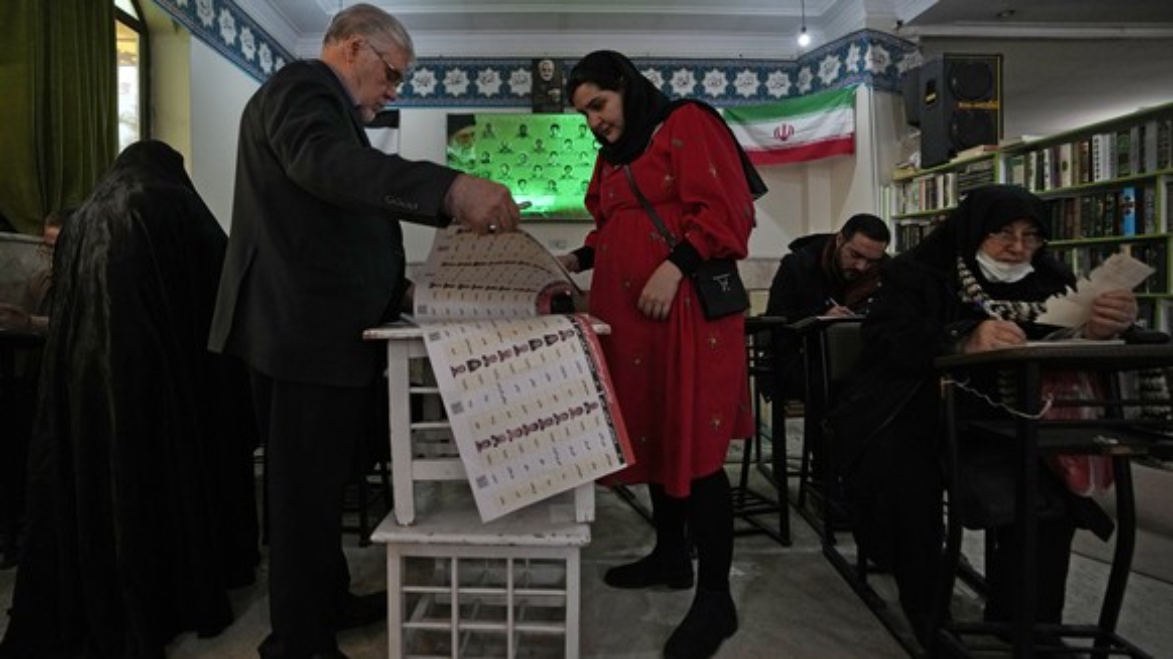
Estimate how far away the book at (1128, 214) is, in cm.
338.3
